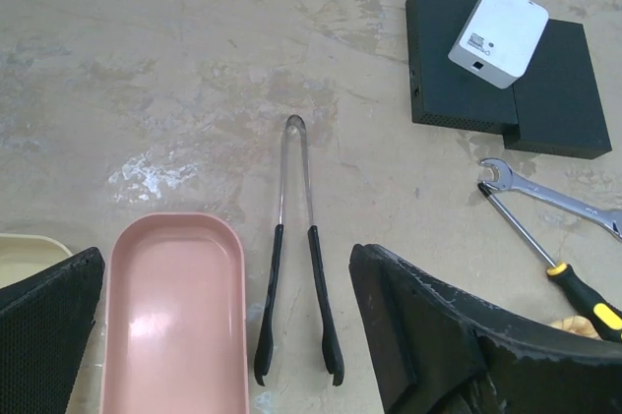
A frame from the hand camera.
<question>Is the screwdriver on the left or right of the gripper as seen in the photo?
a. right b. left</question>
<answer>a.</answer>
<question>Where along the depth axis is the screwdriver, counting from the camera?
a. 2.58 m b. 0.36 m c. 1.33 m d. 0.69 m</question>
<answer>b.</answer>
